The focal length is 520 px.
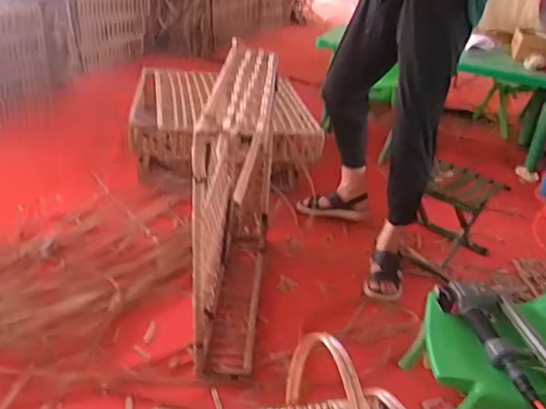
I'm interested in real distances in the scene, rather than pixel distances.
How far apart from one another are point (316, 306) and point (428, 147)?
566mm

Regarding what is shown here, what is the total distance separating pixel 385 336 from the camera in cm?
149.9

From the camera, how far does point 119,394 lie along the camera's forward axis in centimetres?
122.7

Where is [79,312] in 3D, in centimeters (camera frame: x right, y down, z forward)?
(-52.5, 29.4, 140.5)

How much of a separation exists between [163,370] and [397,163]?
888mm

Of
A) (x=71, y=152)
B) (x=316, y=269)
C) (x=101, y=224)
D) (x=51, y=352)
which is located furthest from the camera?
(x=71, y=152)

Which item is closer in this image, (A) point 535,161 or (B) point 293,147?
(B) point 293,147

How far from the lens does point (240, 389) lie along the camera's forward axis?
1.265m

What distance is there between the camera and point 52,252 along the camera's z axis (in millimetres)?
1624

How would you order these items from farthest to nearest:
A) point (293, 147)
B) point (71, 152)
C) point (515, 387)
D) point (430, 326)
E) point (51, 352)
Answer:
1. point (71, 152)
2. point (293, 147)
3. point (51, 352)
4. point (430, 326)
5. point (515, 387)

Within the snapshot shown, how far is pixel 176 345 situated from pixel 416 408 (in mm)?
628

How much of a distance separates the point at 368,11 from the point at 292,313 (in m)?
0.904

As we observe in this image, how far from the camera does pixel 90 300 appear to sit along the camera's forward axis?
1439 millimetres

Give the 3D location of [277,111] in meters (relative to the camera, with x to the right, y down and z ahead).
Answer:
(0.019, -0.367, 2.077)

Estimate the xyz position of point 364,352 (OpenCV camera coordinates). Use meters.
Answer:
(0.236, 0.382, 1.359)

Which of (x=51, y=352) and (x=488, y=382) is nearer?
(x=488, y=382)

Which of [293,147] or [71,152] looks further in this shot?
[71,152]

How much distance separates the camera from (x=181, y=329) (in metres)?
1.445

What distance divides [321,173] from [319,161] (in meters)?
0.047

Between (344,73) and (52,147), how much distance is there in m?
1.471

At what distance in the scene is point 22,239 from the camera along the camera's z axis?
5.512 feet

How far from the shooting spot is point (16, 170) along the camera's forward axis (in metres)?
2.140

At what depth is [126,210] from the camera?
6.506ft
